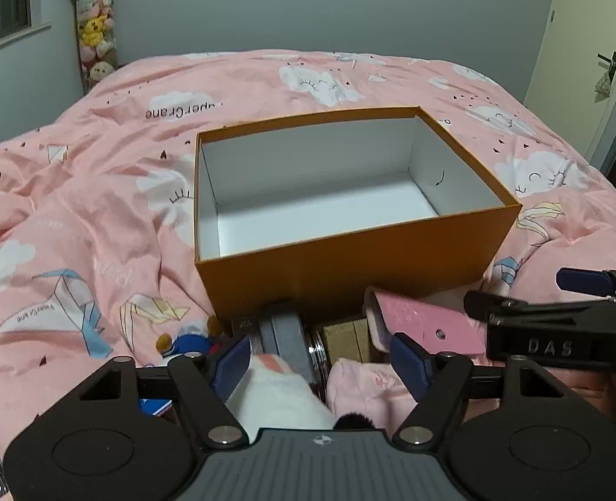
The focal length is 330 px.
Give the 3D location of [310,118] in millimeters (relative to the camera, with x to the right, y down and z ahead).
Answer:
(2, -165, 376)

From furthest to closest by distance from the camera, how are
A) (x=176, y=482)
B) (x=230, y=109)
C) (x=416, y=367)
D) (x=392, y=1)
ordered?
(x=392, y=1), (x=230, y=109), (x=416, y=367), (x=176, y=482)

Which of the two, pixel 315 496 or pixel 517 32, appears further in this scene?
pixel 517 32

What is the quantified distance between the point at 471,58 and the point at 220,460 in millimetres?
2214

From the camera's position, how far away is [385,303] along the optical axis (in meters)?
0.259

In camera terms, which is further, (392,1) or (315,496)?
(392,1)

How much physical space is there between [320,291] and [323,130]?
0.753ft

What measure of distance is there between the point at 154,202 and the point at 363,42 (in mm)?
1643

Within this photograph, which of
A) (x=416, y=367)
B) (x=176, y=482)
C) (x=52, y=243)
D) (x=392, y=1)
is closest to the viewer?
(x=176, y=482)

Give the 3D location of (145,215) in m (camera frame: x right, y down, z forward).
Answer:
(-0.209, -0.045, 0.372)

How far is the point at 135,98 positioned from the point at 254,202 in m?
0.463

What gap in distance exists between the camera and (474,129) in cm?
52.1

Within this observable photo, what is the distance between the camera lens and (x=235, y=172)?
0.398m

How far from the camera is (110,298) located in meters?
0.304

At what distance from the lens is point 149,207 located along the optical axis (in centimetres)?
38.1

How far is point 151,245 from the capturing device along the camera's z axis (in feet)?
1.171

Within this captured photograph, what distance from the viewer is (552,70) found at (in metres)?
1.370

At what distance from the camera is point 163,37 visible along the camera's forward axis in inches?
52.70

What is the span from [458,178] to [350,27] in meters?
1.582

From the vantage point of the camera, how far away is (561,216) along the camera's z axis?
1.052ft

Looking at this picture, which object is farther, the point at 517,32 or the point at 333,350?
the point at 517,32

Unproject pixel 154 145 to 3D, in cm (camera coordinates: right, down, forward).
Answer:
(-25.7, -17.5, 47.1)

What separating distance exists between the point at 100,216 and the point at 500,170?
2.028ft
